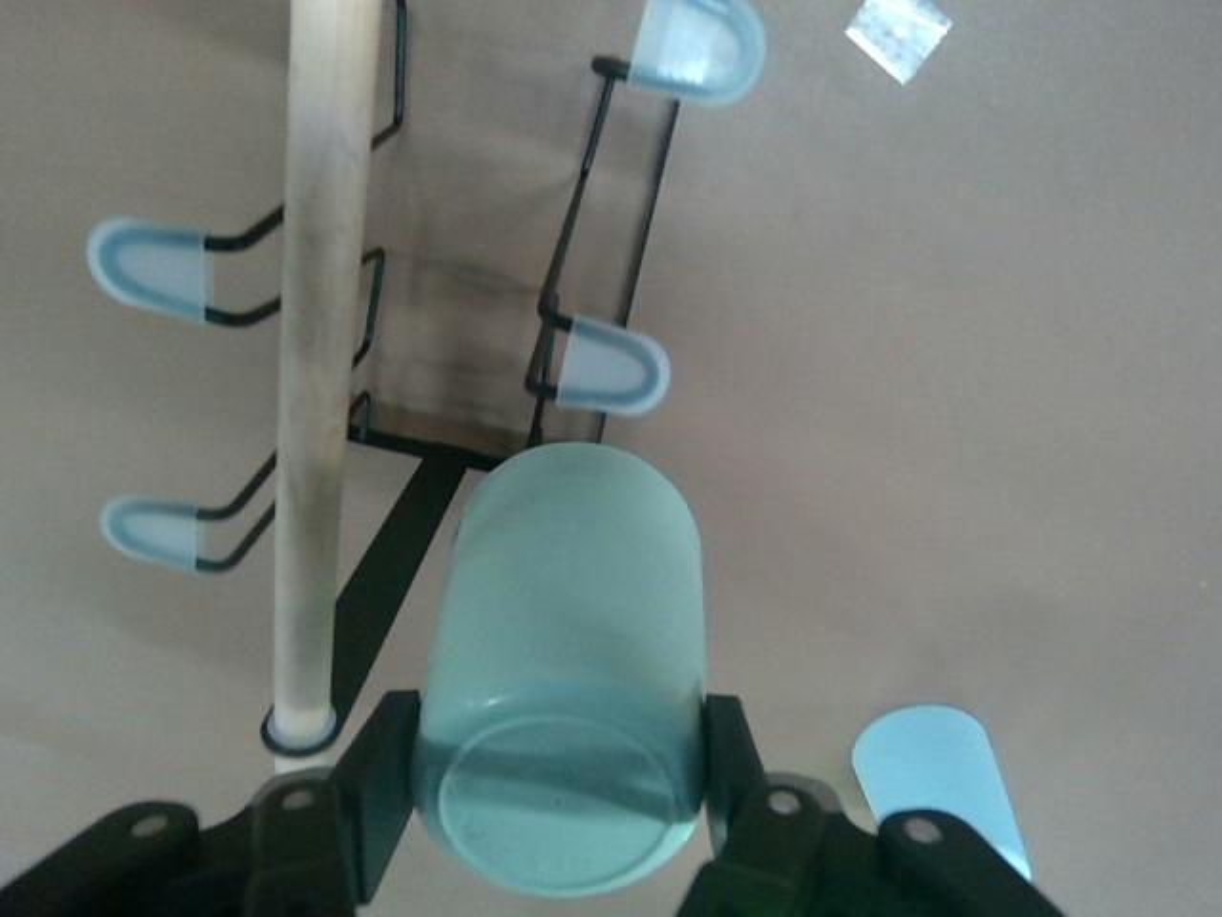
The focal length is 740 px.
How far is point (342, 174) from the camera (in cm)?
12.2
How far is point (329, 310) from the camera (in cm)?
13.2
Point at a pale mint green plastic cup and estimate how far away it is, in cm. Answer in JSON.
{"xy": [558, 765], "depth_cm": 13.1}
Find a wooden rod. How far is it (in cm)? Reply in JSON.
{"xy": [333, 37], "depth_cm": 11.2}
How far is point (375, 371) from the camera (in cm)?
32.9
